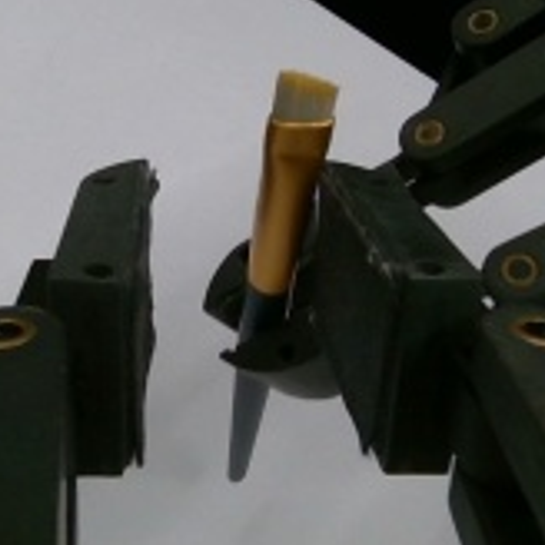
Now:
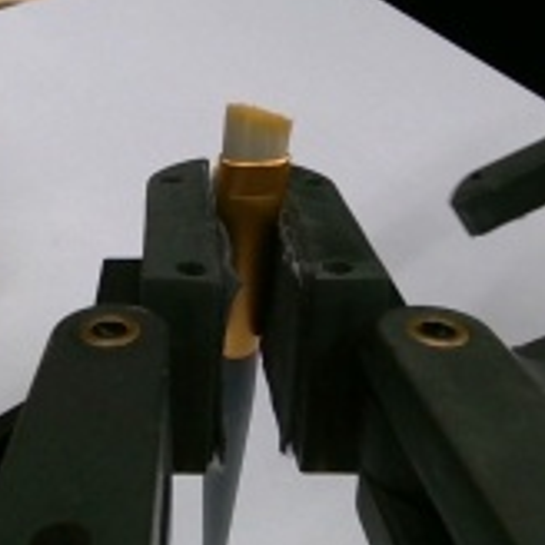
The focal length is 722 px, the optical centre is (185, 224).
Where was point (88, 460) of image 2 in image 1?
on the gripper
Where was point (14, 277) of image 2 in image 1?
out of view
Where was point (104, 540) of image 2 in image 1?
on the gripper
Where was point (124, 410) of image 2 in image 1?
on the gripper
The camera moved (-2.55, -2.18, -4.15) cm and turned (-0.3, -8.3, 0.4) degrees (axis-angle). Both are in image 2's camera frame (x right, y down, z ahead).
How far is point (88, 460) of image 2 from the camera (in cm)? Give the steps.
In image 1: it moves with the camera, so can't triangulate
Depth ~ 5.8 cm
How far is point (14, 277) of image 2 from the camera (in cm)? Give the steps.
In image 1: out of view, so can't triangulate
Depth ~ 30.5 cm
